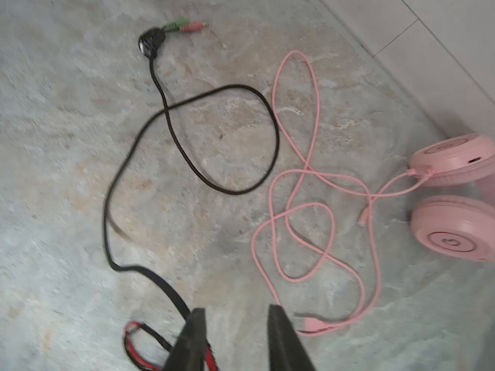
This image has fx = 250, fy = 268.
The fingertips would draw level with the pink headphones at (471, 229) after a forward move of 8 inches.
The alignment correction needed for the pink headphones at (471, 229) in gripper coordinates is 12 inches right and 4 inches down.
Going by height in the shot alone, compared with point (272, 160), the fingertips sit lower.
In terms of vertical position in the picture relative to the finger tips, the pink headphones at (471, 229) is further up.
